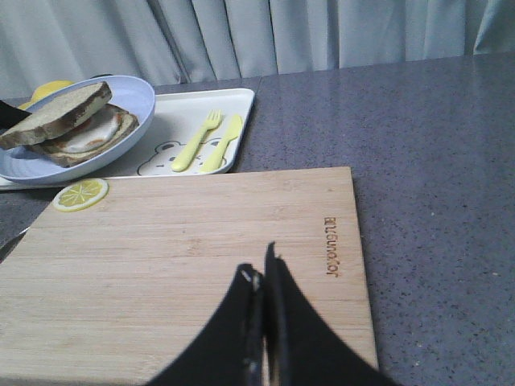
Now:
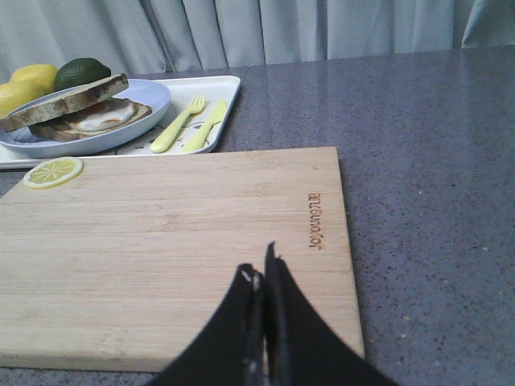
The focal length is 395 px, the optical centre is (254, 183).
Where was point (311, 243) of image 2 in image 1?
[328, 270]
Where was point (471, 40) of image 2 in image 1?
[484, 46]
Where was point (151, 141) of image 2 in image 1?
[171, 158]
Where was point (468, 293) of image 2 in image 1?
[478, 320]
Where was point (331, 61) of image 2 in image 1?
[343, 70]
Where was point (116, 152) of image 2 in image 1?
[138, 172]
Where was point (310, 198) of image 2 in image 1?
[326, 222]
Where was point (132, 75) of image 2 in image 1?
hidden
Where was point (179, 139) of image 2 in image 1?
[198, 157]
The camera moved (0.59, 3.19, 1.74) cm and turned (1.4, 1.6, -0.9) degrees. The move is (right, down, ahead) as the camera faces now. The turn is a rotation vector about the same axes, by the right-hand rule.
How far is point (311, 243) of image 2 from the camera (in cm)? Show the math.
Match in image 1: (328, 270)
Lens distortion: small
Corrected for the turn = (328, 270) rotated by (-1.4, -1.6, 0.9) degrees = (316, 281)
Shift in y = 281 − 243 = 38 px
Pixels from centre = 281 − 183 = 98 px
Depth = (focal length × move down − pixels from centre × move ahead) ÷ shift = (395 × 3.19 − 98 × 1.74) ÷ 38 = (1260.05 − 170.52) ÷ 38 = 1089.53 ÷ 38 = 28.7 cm
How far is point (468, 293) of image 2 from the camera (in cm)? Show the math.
Match in image 1: (478, 320)
Lens distortion: small
Corrected for the turn = (478, 320) rotated by (-1.4, -1.6, 0.9) degrees = (463, 332)
Shift in y = 332 − 293 = 39 px
Pixels from centre = 332 − 183 = 149 px
Depth = (focal length × move down − pixels from centre × move ahead) ÷ shift = (395 × 3.19 − 149 × 1.74) ÷ 39 = (1260.05 − 259.26) ÷ 39 = 1000.79 ÷ 39 = 25.7 cm
